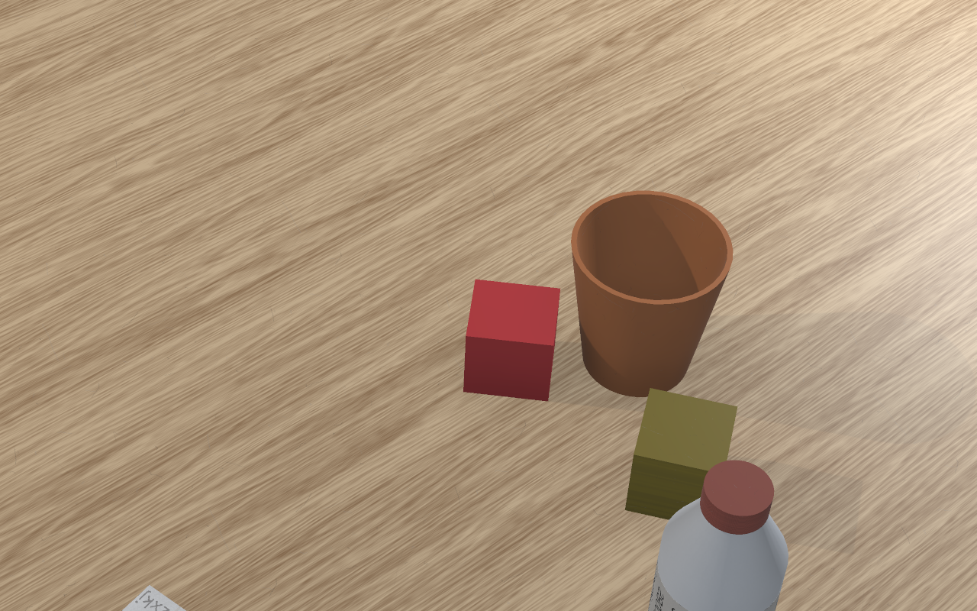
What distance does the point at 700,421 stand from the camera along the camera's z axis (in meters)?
0.905

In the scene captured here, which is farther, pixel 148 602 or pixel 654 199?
pixel 654 199

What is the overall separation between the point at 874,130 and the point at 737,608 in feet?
1.538

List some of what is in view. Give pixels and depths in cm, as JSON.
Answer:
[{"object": "cup", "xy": [647, 266], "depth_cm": 98.9}, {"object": "bottle", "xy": [723, 547], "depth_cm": 75.5}]

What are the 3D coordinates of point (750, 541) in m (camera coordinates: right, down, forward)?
(0.112, 0.101, 0.755)

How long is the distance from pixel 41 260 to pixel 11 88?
16.2 cm

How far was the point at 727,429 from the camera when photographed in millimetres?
902

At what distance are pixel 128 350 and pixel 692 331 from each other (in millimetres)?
313

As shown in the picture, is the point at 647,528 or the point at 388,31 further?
the point at 388,31

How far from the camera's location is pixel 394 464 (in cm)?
93.6

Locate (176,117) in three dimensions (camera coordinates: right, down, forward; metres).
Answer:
(-0.198, -0.119, 1.122)

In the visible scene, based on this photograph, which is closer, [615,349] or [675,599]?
[675,599]

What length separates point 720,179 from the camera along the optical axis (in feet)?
3.618

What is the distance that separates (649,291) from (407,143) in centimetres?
20.5

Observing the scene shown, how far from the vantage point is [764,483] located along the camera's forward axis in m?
0.752

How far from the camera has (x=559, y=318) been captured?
39.93 inches

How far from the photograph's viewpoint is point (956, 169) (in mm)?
1118

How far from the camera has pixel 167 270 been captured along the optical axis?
3.374 ft
